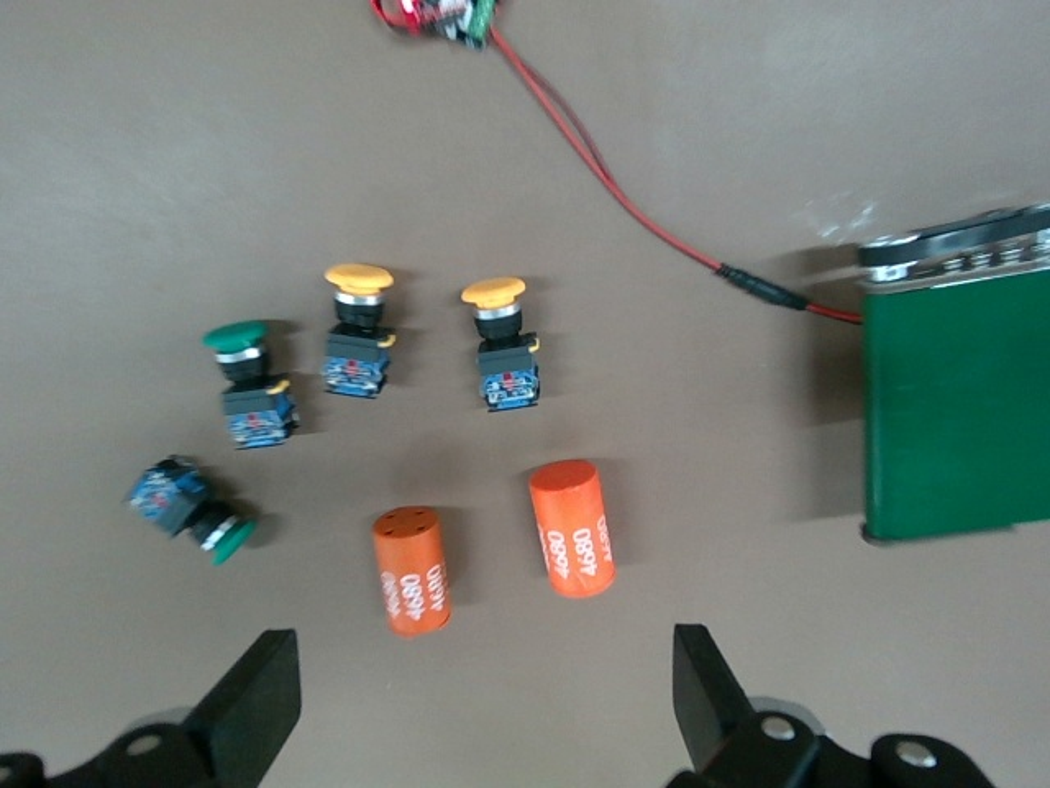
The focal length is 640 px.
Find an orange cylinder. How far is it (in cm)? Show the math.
Location: (406, 534)
Opposite edges: (403, 507), (421, 634)
Size in the image = √((421 − 403)² + (634 − 507)²) = 128 px
True size ≈ 8.8 cm
Depth = focal length × true size ÷ size in the image = 640 × 8.8 ÷ 128 = 44.0 cm
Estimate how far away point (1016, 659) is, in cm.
48.2
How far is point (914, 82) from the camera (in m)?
0.356
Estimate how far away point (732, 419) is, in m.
0.426
